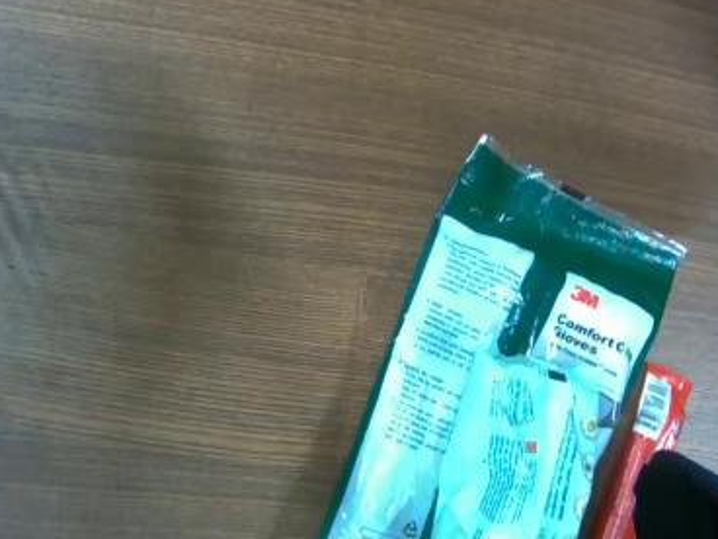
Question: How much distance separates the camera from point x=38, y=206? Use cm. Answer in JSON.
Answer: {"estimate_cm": 29.3}

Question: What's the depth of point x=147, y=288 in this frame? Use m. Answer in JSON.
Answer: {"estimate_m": 0.302}

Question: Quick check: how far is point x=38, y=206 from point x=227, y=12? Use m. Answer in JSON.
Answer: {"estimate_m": 0.137}

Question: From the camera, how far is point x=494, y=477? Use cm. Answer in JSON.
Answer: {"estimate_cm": 29.1}

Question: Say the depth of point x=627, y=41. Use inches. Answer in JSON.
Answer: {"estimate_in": 14.8}

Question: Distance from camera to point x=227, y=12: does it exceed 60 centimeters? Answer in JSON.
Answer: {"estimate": false}

